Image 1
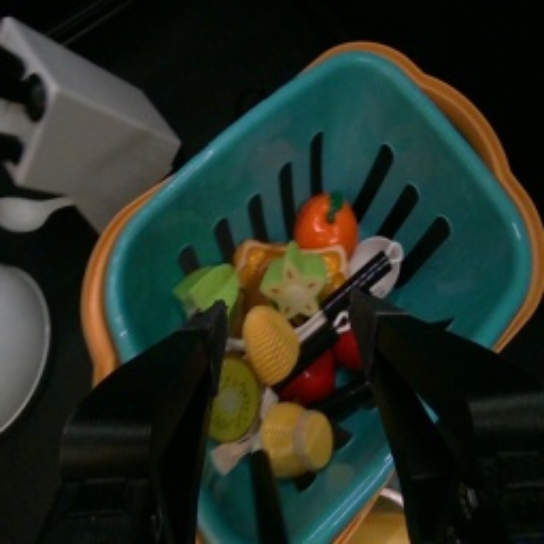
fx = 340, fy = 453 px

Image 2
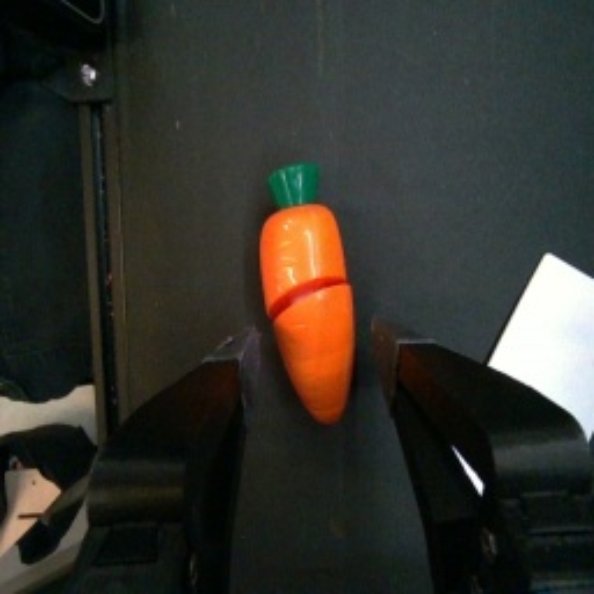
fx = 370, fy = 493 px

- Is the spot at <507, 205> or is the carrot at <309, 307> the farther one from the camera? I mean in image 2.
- the spot at <507, 205>
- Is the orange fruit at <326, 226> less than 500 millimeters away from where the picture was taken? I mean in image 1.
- yes
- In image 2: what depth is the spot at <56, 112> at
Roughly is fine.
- 199 millimeters
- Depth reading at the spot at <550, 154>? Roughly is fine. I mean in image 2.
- 163 millimeters
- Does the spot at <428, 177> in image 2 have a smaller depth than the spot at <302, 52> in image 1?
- yes
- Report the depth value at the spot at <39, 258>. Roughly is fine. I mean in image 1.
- 359 millimeters
